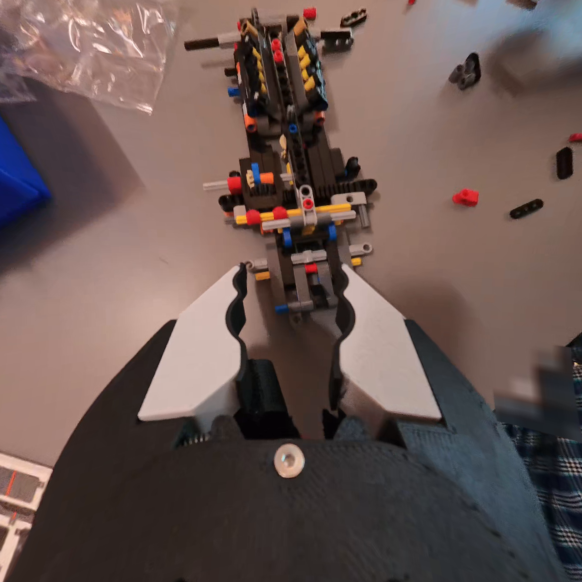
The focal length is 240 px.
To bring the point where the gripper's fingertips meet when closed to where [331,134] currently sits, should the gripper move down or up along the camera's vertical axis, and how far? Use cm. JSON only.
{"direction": "up", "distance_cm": 10.2}

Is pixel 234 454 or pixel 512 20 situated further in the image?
pixel 512 20

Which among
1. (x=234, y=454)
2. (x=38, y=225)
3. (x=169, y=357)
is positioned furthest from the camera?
(x=38, y=225)

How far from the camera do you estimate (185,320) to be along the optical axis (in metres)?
0.091

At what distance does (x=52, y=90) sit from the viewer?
179 millimetres

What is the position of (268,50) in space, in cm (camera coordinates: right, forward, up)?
(-1.5, 16.2, 16.0)

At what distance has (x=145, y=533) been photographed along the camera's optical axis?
0.040 m

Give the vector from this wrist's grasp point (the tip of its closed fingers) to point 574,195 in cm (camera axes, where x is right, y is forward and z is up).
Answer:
(21.4, 3.2, 5.6)

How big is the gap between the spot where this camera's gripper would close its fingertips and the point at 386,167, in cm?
10.9

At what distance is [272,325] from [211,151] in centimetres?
13.4

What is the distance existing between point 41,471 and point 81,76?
0.887 feet

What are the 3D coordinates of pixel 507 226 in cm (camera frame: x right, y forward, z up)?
(16.0, 18.0, 4.8)

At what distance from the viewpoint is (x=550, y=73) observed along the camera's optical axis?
7.65 inches

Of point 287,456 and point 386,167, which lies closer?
point 287,456

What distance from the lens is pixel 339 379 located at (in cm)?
7.1

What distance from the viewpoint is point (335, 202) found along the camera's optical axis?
0.514 ft

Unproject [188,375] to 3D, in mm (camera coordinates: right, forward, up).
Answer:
(-30, 71, -24)

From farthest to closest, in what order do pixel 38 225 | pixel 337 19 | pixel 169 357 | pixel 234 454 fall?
pixel 337 19 > pixel 38 225 > pixel 169 357 > pixel 234 454

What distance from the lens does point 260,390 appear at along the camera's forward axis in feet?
0.505

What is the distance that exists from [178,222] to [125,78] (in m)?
0.117

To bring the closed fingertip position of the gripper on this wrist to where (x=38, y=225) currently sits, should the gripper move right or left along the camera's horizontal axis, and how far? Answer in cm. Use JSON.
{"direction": "left", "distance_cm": 17.5}

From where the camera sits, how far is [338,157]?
0.171m

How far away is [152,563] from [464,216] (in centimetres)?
22.7

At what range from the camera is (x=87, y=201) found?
0.172 meters

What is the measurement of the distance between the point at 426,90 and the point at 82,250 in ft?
0.919

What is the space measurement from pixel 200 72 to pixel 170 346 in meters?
0.213

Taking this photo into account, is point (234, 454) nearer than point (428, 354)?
Yes
